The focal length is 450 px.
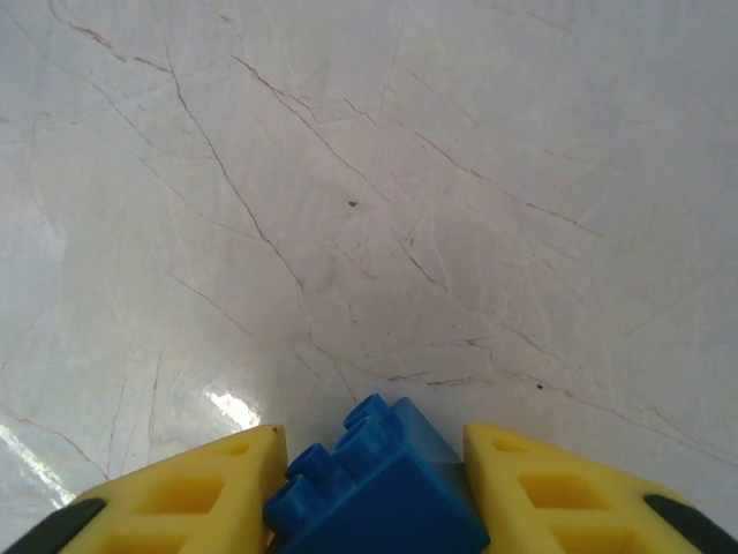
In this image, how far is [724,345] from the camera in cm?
9.0

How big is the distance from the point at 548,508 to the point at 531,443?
1.1 cm

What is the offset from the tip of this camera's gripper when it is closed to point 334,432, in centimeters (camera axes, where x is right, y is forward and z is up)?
(-0.8, 0.8, 0.1)

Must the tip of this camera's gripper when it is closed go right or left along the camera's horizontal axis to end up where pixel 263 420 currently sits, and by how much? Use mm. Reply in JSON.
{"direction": "left", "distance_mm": 24}

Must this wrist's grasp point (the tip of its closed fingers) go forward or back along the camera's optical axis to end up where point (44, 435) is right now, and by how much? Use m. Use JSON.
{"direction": "forward", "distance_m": 0.017}

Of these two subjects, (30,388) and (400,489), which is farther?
(30,388)

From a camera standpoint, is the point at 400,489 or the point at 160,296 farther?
the point at 160,296

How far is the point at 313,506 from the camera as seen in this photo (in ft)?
0.239

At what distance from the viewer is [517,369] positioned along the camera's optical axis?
0.313 ft

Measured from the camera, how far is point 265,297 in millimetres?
102

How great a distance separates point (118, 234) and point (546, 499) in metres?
0.104

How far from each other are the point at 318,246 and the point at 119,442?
68 mm

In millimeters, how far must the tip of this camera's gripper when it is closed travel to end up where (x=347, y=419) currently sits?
8

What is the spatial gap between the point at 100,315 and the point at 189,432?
3.5cm

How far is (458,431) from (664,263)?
0.055m

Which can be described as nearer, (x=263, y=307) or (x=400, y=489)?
(x=400, y=489)

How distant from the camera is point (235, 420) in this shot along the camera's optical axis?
10.4cm

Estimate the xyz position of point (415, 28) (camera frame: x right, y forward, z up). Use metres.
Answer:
(0.011, 0.097, 0.054)

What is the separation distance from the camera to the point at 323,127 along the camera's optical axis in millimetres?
100

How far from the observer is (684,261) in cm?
9.1

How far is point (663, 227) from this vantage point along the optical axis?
91 millimetres

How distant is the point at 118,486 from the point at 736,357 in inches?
4.51

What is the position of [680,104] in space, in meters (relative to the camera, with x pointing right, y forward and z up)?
(0.064, 0.091, 0.035)

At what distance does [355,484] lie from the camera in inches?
2.89

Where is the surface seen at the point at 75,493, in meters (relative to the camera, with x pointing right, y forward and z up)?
(-0.070, 0.109, -0.052)
